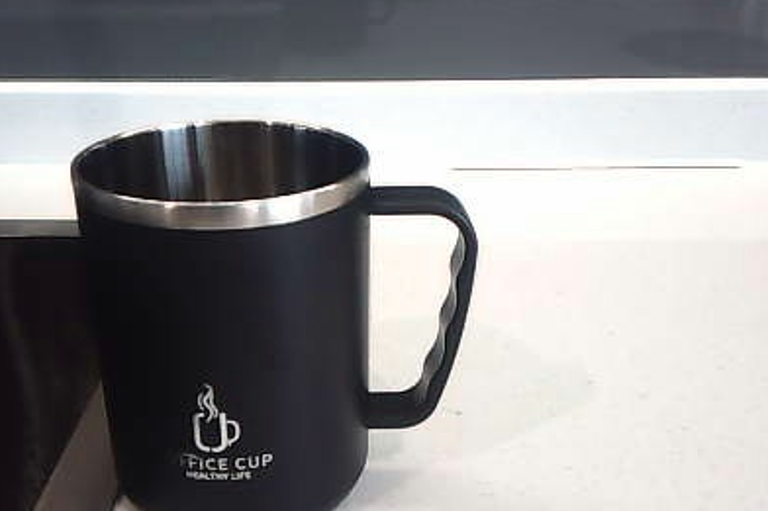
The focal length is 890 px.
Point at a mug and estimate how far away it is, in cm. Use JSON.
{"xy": [222, 228], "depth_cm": 21.8}
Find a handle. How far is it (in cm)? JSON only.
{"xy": [390, 410], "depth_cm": 28.2}
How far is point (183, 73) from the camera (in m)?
0.600
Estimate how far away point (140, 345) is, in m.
0.239
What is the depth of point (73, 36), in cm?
58.9
